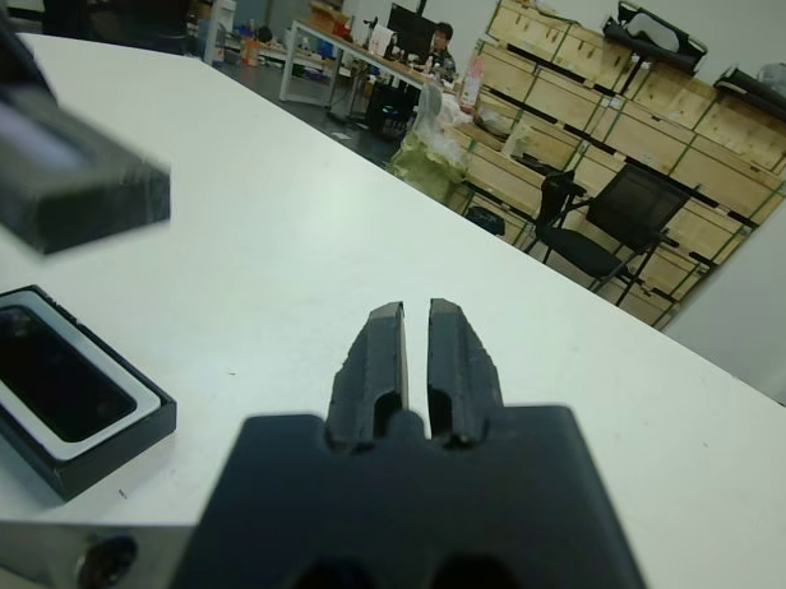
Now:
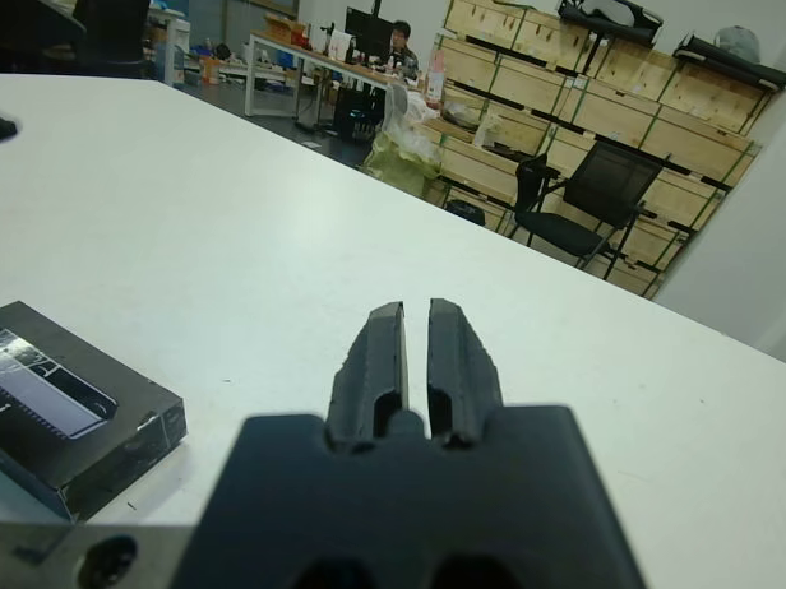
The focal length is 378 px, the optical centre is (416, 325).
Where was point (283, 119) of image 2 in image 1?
[316, 107]
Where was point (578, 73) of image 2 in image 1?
[616, 93]
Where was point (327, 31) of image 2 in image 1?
[369, 24]
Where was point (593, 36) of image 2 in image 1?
[636, 58]
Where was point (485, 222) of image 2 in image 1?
[504, 232]
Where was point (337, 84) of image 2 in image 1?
[373, 79]
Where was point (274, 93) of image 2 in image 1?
[311, 81]
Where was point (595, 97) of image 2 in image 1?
[630, 119]
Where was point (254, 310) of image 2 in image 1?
[264, 304]
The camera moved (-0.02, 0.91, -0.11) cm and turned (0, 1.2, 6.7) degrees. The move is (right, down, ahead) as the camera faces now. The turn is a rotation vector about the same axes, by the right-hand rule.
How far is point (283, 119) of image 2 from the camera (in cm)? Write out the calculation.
Same point in image 1: (316, 107)
Lens distortion: small
With the camera's turn undone = (316, 107) rotated by (0, -1.2, -6.7) degrees = (283, 119)
Shift in x = 283 − 283 = 0 px, too small to triangulate
Estimated depth ≈ 366.9 cm
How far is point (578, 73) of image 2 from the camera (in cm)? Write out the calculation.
Same point in image 1: (616, 93)
Lens distortion: small
With the camera's turn undone = (616, 93) rotated by (0, -1.2, -6.7) degrees = (578, 74)
Shift in y = 74 − 73 = 1 px, too small to triangulate
Estimated depth ≈ 238.4 cm
